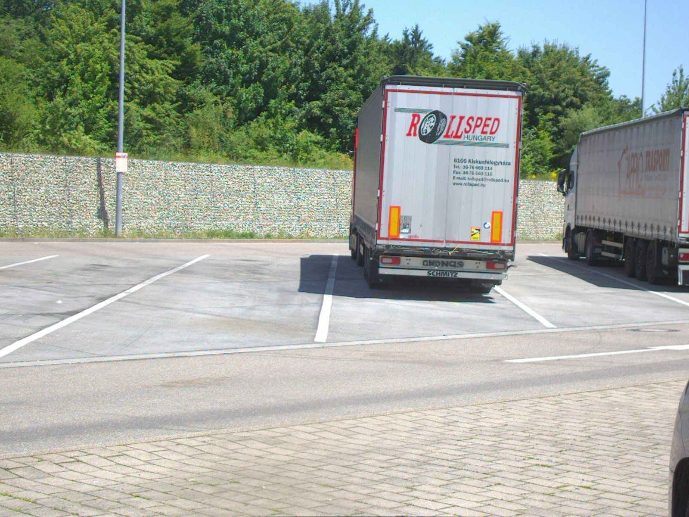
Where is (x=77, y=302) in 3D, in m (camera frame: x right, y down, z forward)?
(-4.20, 0.68, 23.23)

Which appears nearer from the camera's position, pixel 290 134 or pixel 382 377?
pixel 382 377

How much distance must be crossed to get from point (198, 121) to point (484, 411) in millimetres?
45073

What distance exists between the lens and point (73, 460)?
8330 millimetres

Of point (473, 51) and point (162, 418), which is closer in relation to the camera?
point (162, 418)

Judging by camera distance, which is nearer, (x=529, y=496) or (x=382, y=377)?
(x=529, y=496)

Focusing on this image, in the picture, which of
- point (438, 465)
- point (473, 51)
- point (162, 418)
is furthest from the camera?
point (473, 51)

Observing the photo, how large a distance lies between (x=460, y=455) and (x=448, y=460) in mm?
255

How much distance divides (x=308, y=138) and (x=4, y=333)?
40338mm

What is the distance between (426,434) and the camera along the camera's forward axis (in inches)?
382

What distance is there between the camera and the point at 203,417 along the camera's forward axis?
11181 mm

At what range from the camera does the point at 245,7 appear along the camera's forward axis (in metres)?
57.4

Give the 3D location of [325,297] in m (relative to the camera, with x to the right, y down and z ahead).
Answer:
(-0.33, 0.69, 26.36)

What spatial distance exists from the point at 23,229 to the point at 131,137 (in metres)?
7.62

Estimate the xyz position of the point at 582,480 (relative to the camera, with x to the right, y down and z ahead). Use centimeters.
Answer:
(133, 123, 825)

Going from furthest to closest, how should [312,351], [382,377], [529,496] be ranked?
[312,351] → [382,377] → [529,496]

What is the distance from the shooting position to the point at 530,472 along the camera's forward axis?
8.49 meters

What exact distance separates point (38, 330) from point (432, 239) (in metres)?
9.63

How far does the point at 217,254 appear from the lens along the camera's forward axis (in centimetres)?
4012

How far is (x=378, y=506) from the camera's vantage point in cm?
740

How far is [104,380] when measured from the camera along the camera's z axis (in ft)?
46.3

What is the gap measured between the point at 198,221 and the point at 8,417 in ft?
130

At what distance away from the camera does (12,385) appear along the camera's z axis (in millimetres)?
13534
